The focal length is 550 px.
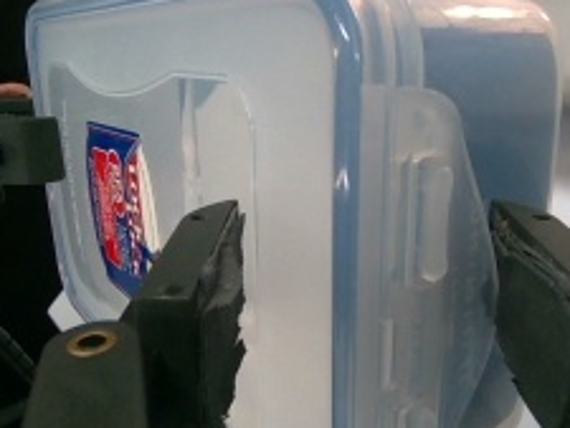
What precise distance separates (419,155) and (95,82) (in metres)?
0.156

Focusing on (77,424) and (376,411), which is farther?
(376,411)

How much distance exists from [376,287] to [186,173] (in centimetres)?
8.1

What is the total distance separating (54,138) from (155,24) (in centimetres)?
7.7

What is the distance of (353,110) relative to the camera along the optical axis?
0.075 meters

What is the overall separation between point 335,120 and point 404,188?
1.4 centimetres

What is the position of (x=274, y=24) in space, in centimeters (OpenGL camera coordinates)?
(-0.2, 3.1, -9.0)

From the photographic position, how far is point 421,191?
7.8 centimetres

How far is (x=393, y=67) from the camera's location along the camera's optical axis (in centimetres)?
7.5

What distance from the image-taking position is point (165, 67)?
0.148 metres

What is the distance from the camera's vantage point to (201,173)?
0.136 metres

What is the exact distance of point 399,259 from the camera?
79 mm

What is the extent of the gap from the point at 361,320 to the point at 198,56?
0.235ft

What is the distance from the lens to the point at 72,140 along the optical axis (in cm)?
22.7

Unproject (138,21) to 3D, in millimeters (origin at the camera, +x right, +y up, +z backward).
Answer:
(-42, 55, -160)

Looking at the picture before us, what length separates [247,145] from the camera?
10.4 cm

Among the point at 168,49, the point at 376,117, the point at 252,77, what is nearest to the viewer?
the point at 376,117

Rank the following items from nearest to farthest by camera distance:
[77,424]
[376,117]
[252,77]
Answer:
[77,424] → [376,117] → [252,77]

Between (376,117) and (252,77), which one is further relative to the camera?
(252,77)

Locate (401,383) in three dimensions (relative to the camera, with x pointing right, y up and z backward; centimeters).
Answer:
(1.8, -2.6, -8.3)

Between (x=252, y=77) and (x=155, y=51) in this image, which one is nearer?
(x=252, y=77)

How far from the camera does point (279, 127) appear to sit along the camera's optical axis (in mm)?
93
